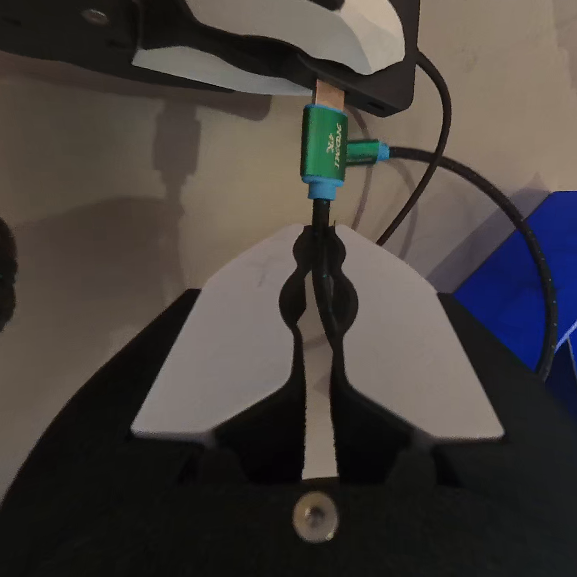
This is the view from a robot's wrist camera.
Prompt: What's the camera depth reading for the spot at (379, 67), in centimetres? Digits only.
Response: 12.8

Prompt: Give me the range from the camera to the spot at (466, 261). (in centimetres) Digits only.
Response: 31.8

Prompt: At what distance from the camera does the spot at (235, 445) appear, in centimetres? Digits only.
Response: 6.9

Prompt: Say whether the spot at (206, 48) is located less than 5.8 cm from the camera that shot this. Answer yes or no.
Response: No

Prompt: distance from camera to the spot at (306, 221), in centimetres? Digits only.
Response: 23.9

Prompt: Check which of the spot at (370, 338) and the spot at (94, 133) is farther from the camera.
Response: spot at (94, 133)

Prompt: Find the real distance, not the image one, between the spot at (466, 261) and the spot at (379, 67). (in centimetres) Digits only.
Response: 23.5

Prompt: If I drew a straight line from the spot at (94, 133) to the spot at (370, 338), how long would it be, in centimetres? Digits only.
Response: 16.7

